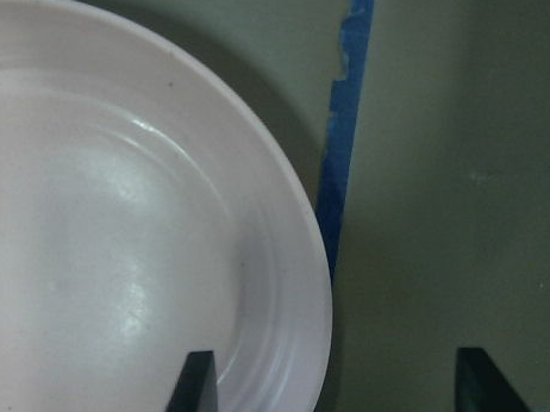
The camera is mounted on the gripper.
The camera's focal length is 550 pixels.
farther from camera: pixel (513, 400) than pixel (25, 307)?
no
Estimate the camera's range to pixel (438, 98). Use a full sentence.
Pixel (438, 98) lies at roughly 7.2 in from the camera.
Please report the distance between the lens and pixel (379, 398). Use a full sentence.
Seen from the camera, pixel (379, 398) lies at a depth of 8.4 in.
